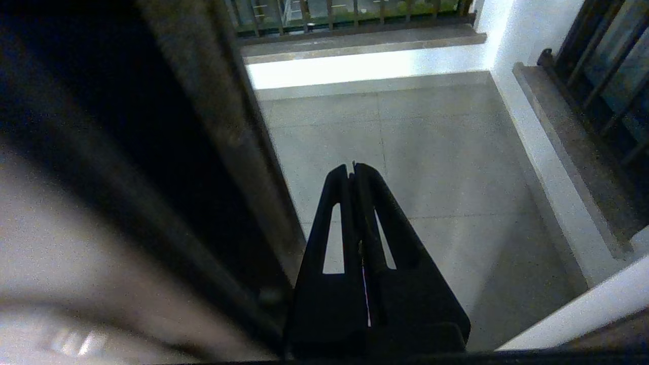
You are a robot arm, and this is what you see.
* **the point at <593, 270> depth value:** 118.0 centimetres
